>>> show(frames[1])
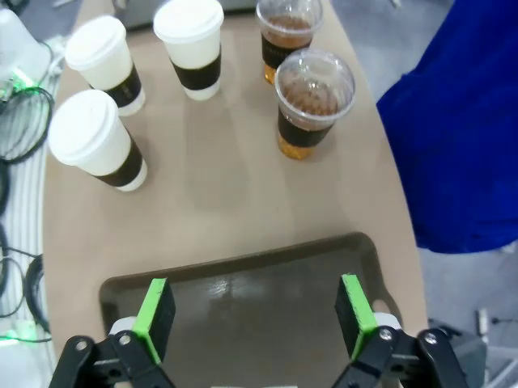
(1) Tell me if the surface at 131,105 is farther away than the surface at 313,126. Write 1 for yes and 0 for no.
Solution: 1
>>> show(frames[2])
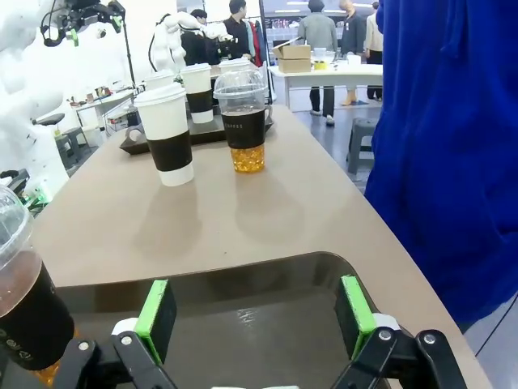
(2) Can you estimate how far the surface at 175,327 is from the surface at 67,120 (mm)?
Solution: 4337
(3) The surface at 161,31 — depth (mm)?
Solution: 2071
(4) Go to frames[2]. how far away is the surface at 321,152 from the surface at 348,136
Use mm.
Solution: 2786
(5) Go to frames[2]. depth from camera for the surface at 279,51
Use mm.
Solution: 1709
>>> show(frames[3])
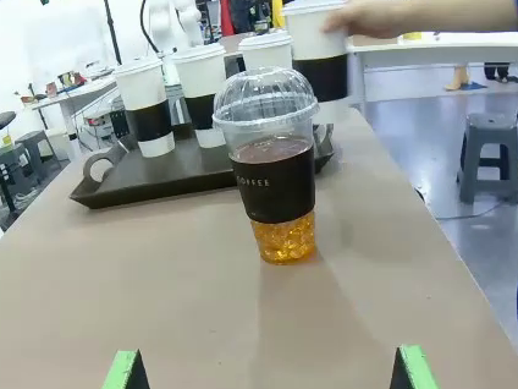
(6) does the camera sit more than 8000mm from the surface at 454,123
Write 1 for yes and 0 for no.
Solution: 0
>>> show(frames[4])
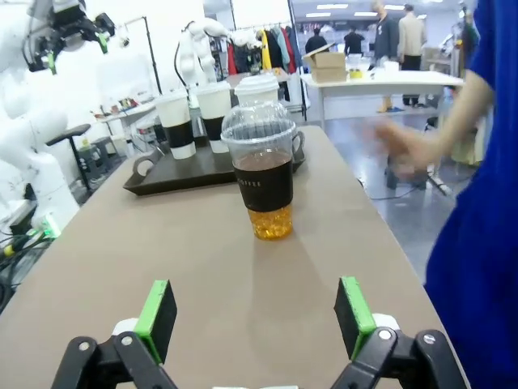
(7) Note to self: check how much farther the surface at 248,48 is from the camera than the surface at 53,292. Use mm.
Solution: 1890
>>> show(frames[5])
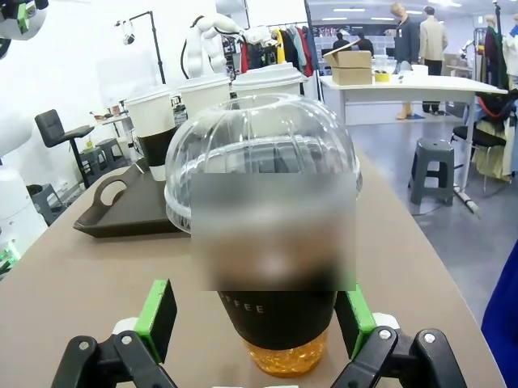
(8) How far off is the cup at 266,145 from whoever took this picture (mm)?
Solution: 105
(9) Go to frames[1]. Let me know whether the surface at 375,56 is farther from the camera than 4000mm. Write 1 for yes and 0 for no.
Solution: 0
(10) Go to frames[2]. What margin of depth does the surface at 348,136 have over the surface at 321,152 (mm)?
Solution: 2570
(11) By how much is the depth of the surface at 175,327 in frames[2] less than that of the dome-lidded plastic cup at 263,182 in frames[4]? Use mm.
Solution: 94
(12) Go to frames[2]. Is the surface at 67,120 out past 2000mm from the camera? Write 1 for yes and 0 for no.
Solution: 1
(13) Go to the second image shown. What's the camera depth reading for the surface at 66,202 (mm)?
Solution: 503
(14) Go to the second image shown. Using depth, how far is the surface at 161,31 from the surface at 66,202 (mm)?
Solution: 2166
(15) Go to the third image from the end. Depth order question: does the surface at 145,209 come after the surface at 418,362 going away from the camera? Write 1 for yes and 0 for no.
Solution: 1
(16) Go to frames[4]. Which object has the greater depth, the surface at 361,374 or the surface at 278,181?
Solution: surface at 278,181
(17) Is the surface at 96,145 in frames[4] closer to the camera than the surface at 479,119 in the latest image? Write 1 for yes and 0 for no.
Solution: 0
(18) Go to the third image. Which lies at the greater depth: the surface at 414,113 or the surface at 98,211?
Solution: surface at 414,113
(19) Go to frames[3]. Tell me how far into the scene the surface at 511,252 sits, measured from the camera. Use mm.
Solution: 1700
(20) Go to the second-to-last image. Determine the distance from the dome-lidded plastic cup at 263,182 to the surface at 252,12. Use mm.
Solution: 5088
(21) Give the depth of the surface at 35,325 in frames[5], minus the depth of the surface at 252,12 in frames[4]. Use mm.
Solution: -4045
